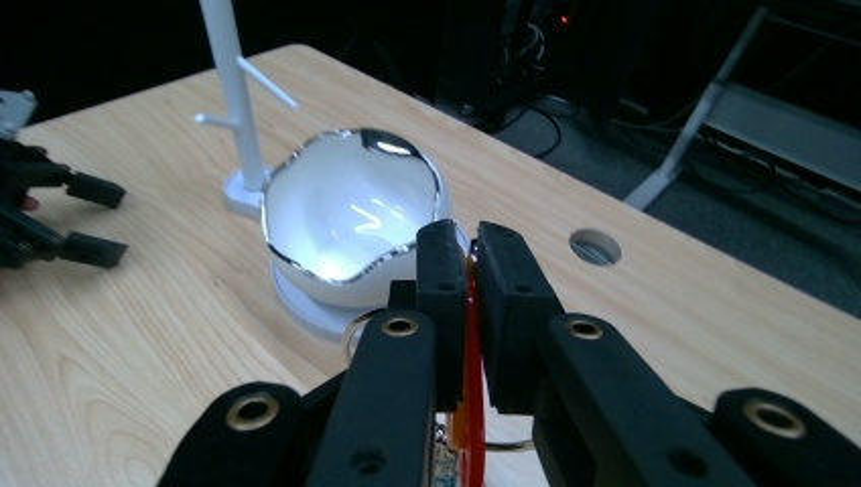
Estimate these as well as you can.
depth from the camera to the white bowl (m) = 0.31
